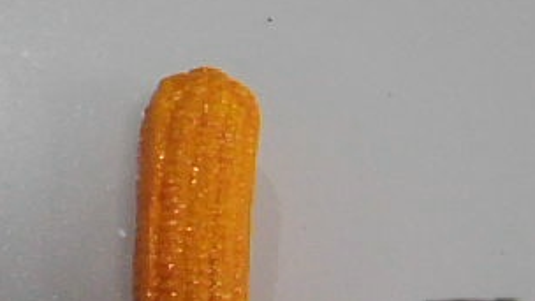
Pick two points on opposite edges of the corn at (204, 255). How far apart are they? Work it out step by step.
True size ≈ 4.0 cm
Opposite edges: (137, 251), (249, 258)
Size in the image = √((249 − 137)² + (258 − 251)²) = 112 px
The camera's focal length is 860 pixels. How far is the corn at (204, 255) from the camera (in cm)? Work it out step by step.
Distance = focal length × true size ÷ size in the image = 860 × 4.0 ÷ 112 = 30.7 cm
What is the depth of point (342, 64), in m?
0.387
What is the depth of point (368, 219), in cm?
35.0
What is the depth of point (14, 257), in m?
0.333
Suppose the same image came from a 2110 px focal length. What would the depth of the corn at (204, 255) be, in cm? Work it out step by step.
Distance = focal length × true size ÷ size in the image = 2110 × 4.0 ÷ 112 = 75.4 cm
